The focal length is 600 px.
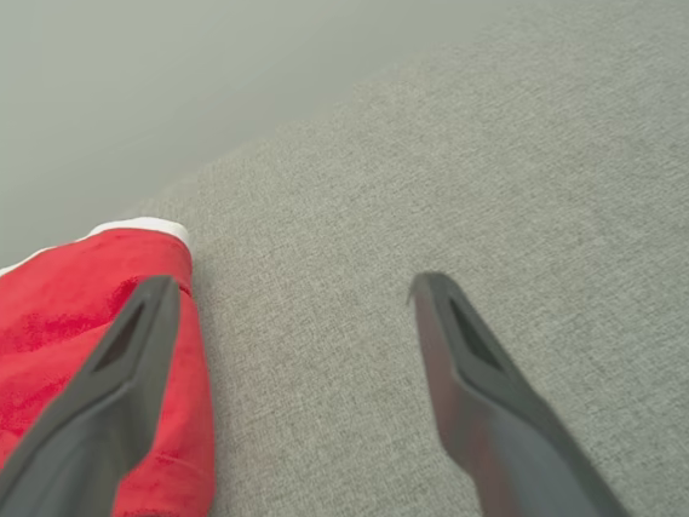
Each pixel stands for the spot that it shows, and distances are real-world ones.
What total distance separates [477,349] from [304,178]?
10.02 inches

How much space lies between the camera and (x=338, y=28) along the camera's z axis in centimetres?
66.7

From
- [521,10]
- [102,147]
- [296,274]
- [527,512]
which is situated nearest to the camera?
[527,512]

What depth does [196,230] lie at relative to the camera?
33.9 cm

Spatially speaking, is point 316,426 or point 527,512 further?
point 316,426

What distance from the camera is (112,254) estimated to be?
260 mm

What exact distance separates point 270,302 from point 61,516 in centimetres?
20.5

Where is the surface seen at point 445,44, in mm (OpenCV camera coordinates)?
(68, -146, 412)

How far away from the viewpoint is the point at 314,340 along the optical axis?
0.24 meters

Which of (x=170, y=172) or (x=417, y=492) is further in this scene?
(x=170, y=172)

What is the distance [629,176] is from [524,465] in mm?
211

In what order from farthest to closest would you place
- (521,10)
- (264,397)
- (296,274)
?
1. (521,10)
2. (296,274)
3. (264,397)

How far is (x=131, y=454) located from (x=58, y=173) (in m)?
0.66

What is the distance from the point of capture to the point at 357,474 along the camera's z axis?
198 millimetres

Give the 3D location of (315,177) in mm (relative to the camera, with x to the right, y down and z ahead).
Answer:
(-16, -46, 335)

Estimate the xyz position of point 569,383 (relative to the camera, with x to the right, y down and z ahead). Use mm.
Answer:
(70, 39, 198)

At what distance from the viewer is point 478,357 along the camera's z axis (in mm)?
92

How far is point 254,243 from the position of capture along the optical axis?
30.7 cm

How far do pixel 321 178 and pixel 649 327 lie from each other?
0.593 ft

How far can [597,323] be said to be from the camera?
210mm

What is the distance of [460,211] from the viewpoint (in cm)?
27.2

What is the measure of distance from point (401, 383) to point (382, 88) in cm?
24.2
